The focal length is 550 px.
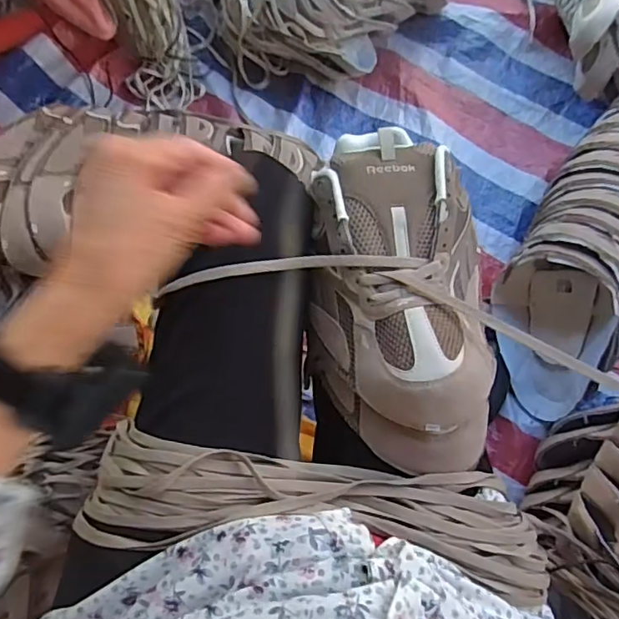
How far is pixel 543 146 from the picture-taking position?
3.252 feet

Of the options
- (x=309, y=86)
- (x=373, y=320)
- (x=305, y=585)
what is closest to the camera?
(x=305, y=585)

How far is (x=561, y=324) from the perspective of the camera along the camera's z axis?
0.819 metres

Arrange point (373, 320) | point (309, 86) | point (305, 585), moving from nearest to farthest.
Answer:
point (305, 585) < point (373, 320) < point (309, 86)

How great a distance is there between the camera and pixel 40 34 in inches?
36.72

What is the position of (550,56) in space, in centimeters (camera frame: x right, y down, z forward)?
(42.6, -43.9, 100.1)

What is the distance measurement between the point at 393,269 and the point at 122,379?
8.23 inches

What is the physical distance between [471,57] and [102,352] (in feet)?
3.085

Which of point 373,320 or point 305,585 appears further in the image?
point 373,320

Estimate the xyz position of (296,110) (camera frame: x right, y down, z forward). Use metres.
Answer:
(-0.021, -0.338, 0.985)

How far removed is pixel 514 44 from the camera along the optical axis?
1038mm

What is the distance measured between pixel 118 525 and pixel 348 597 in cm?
18.2

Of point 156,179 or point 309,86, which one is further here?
point 309,86

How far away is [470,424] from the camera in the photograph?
1.289 ft

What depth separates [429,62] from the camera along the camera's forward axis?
40.43 inches

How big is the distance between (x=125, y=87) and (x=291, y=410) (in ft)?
2.516

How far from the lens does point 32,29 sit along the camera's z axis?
92.4 cm

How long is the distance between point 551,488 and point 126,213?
689 mm

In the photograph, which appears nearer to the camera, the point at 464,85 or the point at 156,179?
the point at 156,179

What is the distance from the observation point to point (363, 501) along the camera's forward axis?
0.390 metres

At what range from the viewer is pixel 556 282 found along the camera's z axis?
833mm

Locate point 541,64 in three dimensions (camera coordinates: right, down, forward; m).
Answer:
(0.416, -0.429, 1.013)

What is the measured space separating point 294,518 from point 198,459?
0.081 metres
